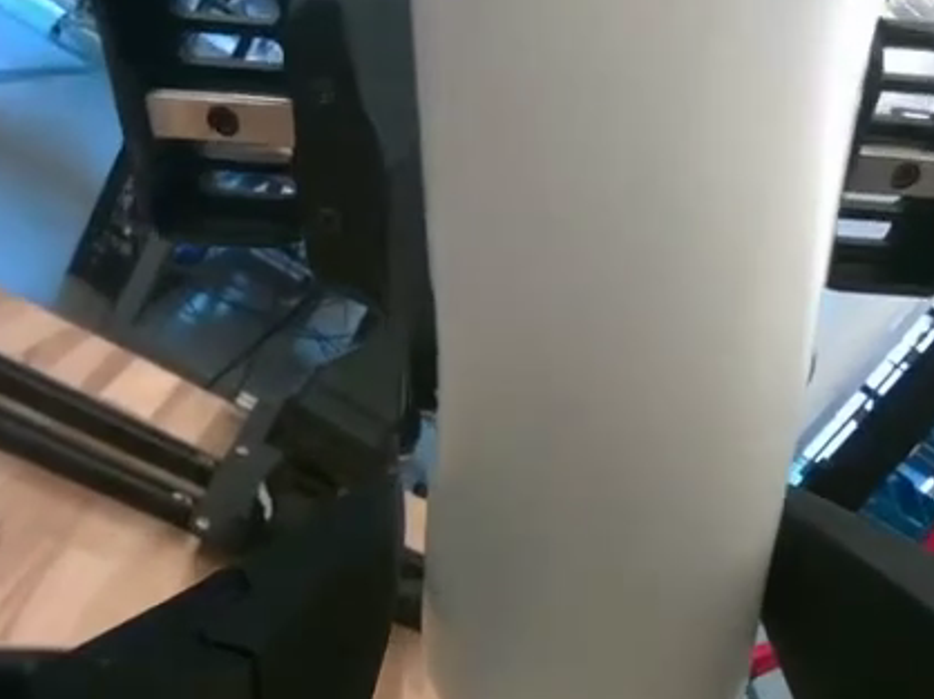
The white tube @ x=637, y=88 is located 0.064 m from the end effector's fingertips.
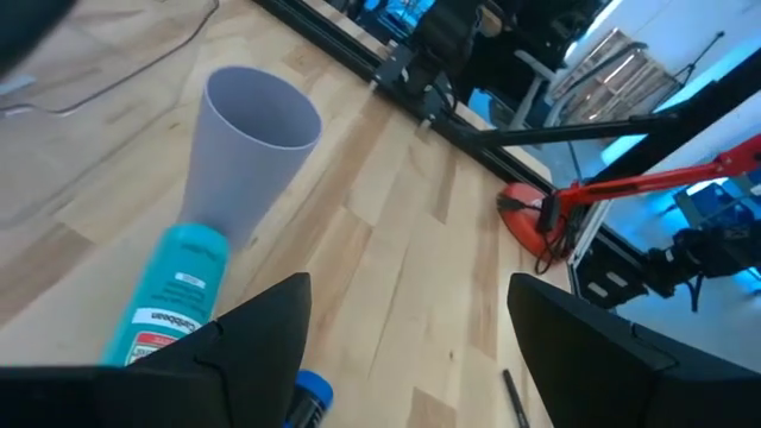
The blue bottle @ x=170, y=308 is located 0.174 m from the end effector's fingertips.
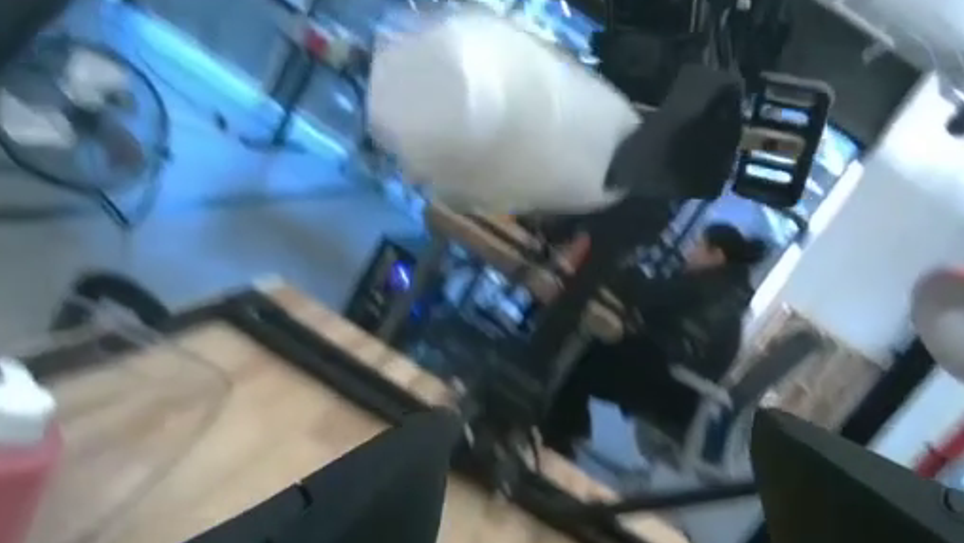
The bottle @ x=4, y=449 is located 0.342 m from the end effector's fingertips.
